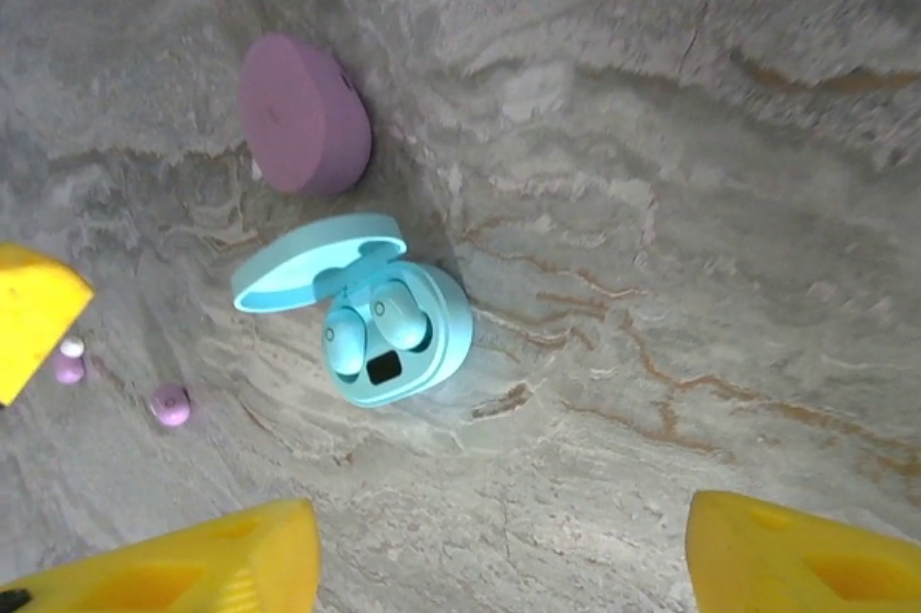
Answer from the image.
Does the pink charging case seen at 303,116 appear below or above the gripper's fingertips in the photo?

above

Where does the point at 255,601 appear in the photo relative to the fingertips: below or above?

below

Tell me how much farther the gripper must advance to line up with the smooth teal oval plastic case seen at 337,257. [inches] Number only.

3.5

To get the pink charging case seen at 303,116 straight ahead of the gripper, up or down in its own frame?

up

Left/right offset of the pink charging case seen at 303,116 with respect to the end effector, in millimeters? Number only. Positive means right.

-63

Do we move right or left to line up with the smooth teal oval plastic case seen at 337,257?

left

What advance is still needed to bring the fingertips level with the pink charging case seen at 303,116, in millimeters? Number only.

132

